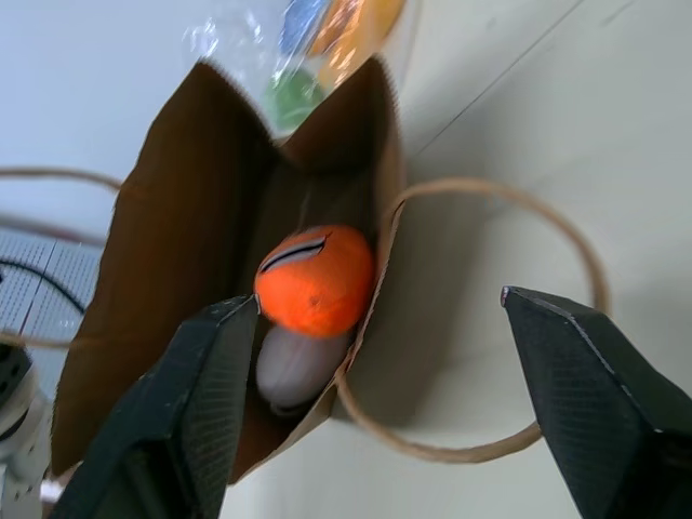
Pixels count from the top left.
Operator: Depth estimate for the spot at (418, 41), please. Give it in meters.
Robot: 0.338
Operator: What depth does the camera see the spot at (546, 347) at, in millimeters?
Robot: 82
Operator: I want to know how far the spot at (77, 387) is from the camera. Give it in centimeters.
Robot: 22.1
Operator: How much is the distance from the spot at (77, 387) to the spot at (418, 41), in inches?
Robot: 13.2
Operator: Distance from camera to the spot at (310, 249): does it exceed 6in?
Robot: Yes
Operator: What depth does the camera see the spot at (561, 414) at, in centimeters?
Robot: 7.6
